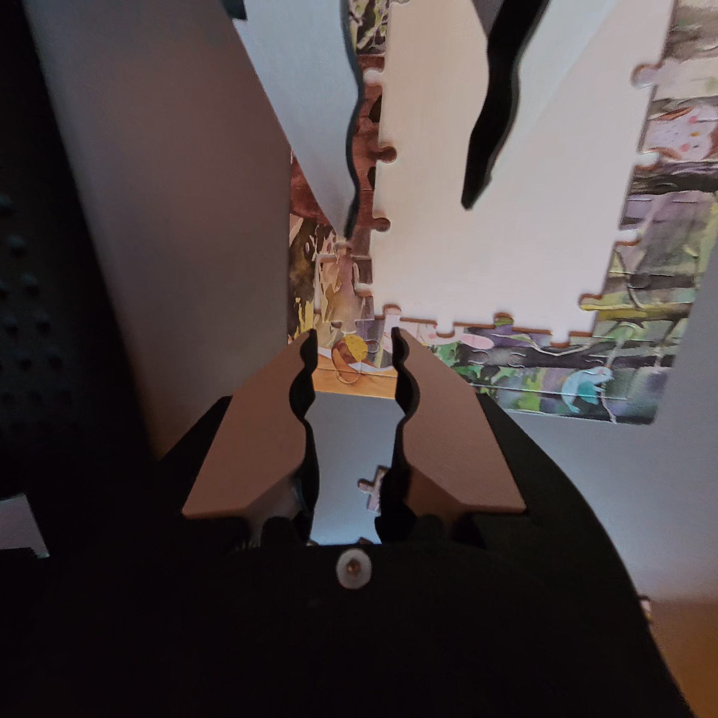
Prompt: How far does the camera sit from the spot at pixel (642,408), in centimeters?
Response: It's about 17.1 centimeters away.

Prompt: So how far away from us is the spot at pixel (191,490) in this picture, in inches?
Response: Estimated at 2.6 inches.

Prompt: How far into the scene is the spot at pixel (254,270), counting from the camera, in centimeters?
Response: About 18.1 centimeters.

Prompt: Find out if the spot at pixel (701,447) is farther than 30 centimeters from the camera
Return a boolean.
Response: False

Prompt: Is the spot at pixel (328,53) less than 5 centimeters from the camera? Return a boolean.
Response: False

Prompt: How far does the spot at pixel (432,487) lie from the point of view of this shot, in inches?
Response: Close to 2.6 inches.

